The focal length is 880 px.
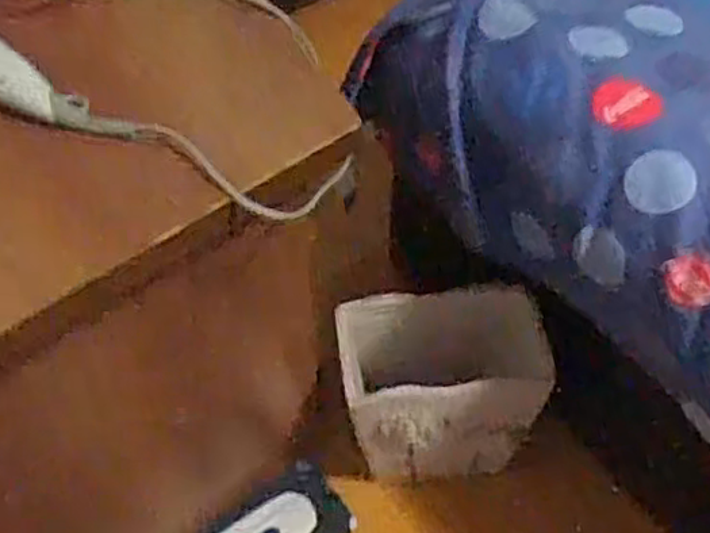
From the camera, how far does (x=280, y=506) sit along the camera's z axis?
1070mm

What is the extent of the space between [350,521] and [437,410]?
206 mm

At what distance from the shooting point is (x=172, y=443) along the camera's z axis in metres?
1.042

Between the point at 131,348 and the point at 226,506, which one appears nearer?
the point at 131,348

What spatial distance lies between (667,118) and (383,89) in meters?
0.274

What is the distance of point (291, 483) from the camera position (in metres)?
1.081

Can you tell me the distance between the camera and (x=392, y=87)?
0.887 metres

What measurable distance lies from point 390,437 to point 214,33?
1.568 feet

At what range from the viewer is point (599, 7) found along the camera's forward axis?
854 millimetres

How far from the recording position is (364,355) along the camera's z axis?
3.153 ft

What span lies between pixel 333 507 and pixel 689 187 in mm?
575

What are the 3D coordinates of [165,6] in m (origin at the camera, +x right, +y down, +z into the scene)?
(-0.172, -0.237, 0.779)

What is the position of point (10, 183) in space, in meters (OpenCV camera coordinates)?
(-0.257, -0.062, 0.642)

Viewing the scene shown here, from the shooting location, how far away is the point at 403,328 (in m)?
0.960

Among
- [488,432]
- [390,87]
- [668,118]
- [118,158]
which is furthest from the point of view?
[488,432]

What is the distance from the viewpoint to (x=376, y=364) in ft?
3.166

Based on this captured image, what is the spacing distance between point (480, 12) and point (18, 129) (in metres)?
0.442

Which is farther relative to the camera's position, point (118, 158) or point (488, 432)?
point (488, 432)

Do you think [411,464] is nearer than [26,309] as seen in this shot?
No

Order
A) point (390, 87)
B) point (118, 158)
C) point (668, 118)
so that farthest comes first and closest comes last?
point (390, 87)
point (668, 118)
point (118, 158)

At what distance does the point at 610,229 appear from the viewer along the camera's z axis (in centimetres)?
75.1

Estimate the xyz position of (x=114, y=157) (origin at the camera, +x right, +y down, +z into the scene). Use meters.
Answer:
(-0.178, -0.081, 0.639)

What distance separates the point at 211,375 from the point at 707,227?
1.801 feet
